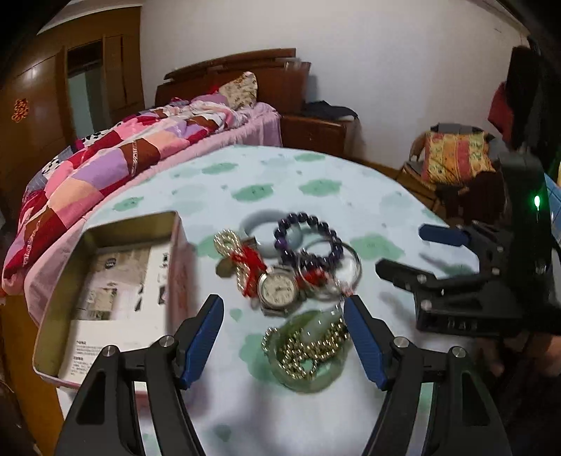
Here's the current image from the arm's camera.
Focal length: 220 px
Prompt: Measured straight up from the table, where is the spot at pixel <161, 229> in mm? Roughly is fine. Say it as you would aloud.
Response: Fifteen millimetres.

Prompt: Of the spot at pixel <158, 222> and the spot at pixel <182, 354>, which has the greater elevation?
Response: The spot at pixel <182, 354>.

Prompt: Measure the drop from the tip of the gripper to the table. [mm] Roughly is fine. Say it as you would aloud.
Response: Fifty-two millimetres.

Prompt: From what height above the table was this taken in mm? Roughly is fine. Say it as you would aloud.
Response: One hundred sixty-seven millimetres.

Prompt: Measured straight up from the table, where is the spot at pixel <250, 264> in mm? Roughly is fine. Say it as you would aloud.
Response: Sixteen millimetres.

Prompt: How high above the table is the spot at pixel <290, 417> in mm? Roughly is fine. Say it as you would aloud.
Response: Zero millimetres.

